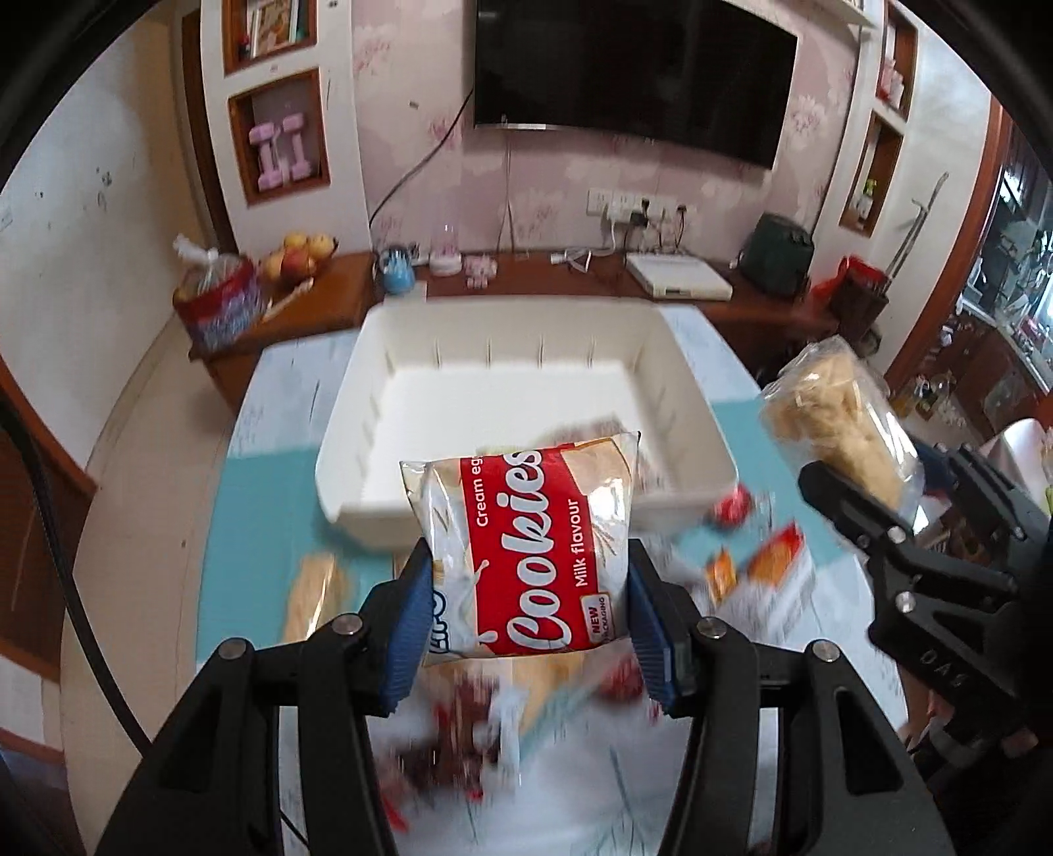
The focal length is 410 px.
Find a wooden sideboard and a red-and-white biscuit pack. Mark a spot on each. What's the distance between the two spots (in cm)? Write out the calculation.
Wooden sideboard: pixel (758, 325), depth ≈ 120.5 cm
Red-and-white biscuit pack: pixel (528, 533), depth ≈ 10.3 cm
Gap across the image ≈ 93.4 cm
Depth gap = 120.5 − 10.3 = 110.2 cm
Straight-line distance = √(gap across the image² + depth gap²) = √(93.4² + 110.2²) = 144.5 cm
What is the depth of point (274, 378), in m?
0.45
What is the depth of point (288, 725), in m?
0.22
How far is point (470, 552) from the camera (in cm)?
10.2
